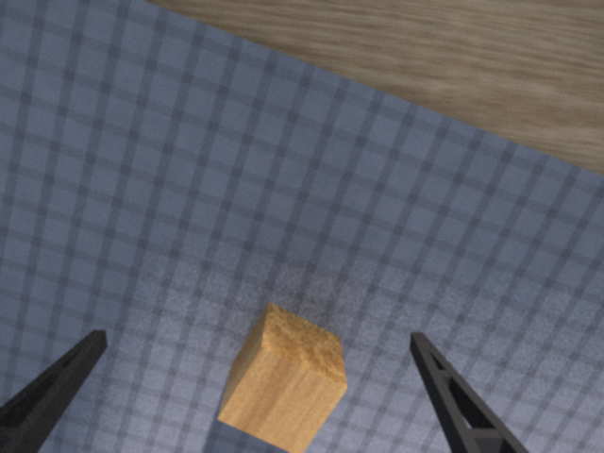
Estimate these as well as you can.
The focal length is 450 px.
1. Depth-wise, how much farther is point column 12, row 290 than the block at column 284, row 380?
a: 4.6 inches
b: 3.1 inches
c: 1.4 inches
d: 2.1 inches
c
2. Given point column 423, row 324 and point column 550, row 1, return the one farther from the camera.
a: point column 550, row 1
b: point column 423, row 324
b
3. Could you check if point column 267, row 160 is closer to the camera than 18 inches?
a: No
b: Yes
b
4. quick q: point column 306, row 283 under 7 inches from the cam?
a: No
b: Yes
a
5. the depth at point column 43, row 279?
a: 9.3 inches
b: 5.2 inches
a
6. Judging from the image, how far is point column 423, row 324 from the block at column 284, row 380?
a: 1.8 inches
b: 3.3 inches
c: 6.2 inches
b
